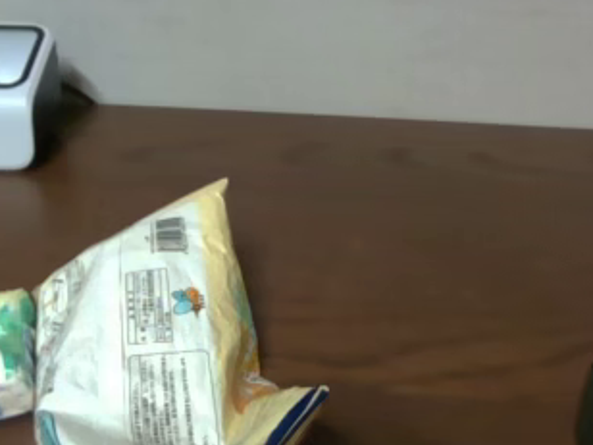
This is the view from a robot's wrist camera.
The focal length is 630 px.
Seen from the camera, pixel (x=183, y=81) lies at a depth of 59 centimetres.
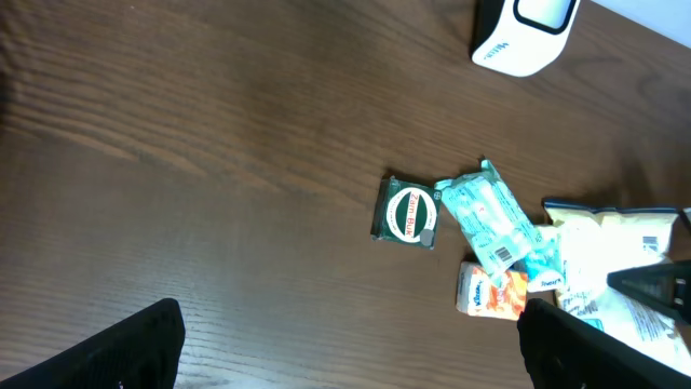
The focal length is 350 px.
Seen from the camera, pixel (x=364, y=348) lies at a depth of 36 centimetres.
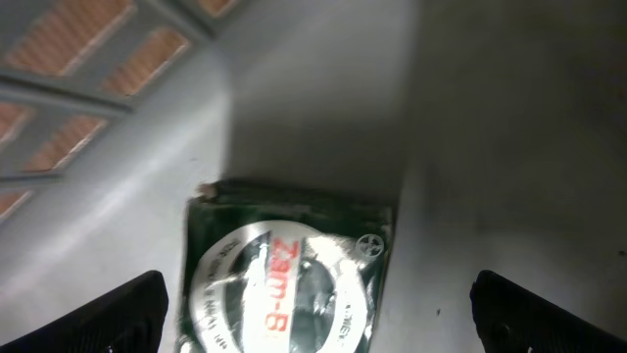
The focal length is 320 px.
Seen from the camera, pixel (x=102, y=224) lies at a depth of 13 centimetres.
